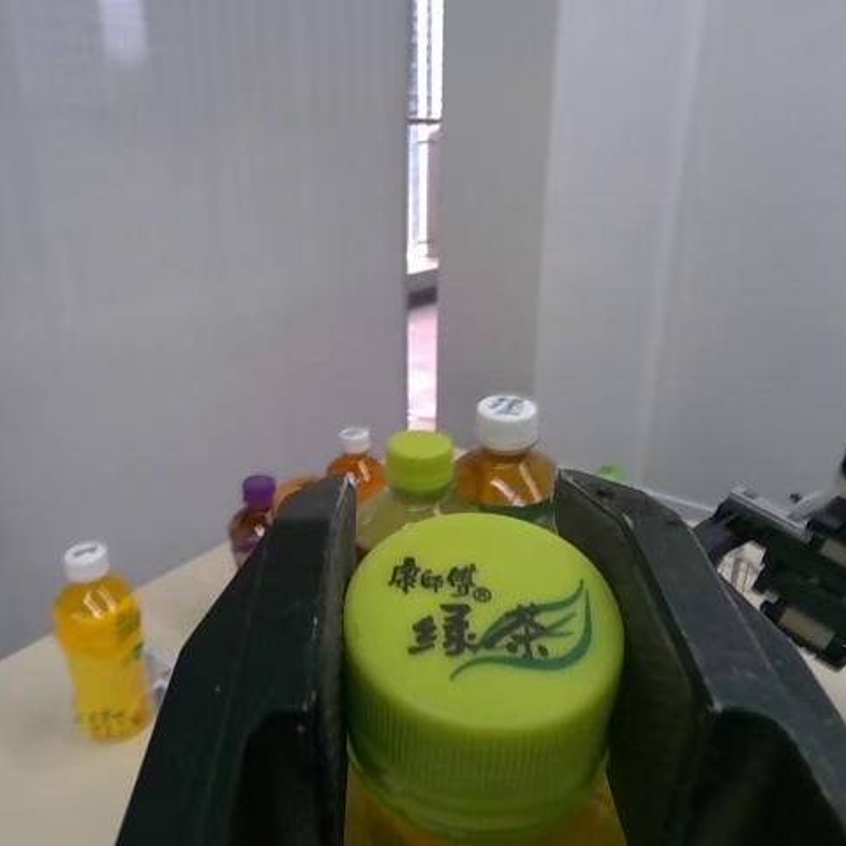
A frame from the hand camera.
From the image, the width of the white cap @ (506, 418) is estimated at 0.029 meters.
